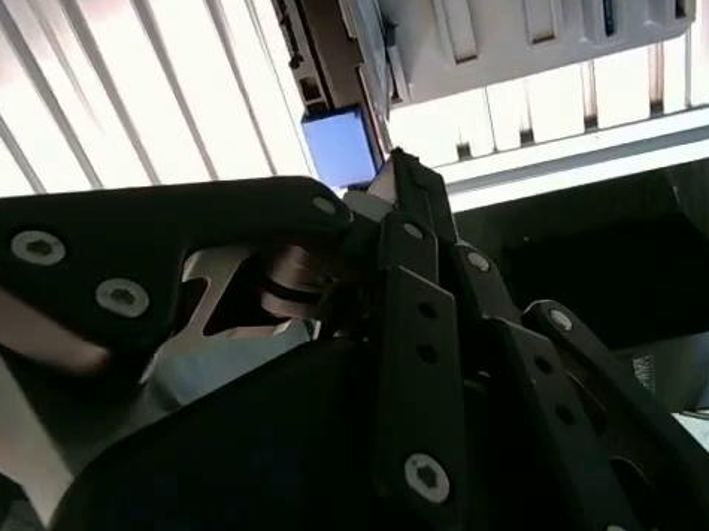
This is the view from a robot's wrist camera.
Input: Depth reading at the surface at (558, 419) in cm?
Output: I'd say 8.2 cm.
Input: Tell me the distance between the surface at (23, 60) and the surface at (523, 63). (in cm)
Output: Close to 28.9 cm.
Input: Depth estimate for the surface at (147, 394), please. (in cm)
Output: That's 7.8 cm.
